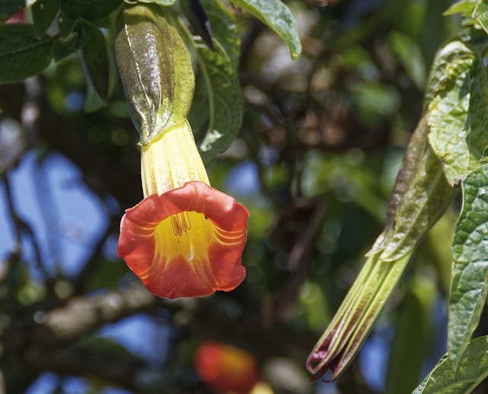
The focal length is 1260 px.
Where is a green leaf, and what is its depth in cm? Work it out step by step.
Position in the image: (457, 110)
Edge pixels: (456, 183), (459, 41)
Span in the image = √((459 − 456)² + (183 − 41)²) = 142 px
Real span ≈ 7.7 cm
Distance from the camera = focal length × real span ÷ span in the image = 1260 × 7.7 ÷ 142 = 68.3 cm
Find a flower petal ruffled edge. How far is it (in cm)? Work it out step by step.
Position in the image: (181, 269)
Edge pixels: (119, 242), (245, 239)
Span in the image = √((245 − 119)² + (242 − 239)²) = 126 px
Real span ≈ 6.3 cm
Distance from the camera = focal length × real span ÷ span in the image = 1260 × 6.3 ÷ 126 = 63.0 cm
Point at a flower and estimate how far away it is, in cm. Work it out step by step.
Position in the image: (181, 223)
Edge pixels: (165, 130), (195, 295)
Span in the image = √((195 − 165)² + (295 − 130)²) = 168 px
Real span ≈ 8.5 cm
Distance from the camera = focal length × real span ÷ span in the image = 1260 × 8.5 ÷ 168 = 63.8 cm
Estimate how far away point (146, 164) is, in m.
0.651
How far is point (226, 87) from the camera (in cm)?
73.9
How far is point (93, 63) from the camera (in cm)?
73.1
